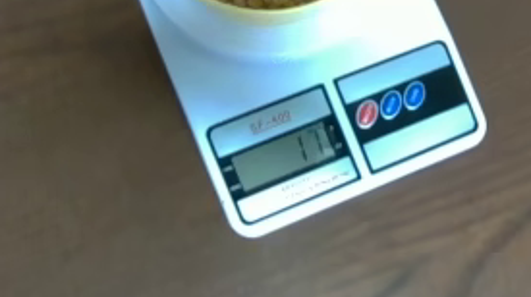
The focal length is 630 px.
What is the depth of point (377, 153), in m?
0.340
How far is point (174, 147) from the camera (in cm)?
34.5
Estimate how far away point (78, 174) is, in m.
0.336
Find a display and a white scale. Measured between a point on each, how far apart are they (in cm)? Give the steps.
Display: pixel (263, 164), depth ≈ 32.9 cm
White scale: pixel (327, 99), depth ≈ 33.8 cm
Gap across the image ≈ 4.8 cm
Depth gap = 33.8 − 32.9 = 0.9 cm
Distance = √(gap across the image² + depth gap²) = √(4.8² + 0.9²) = 4.9 cm
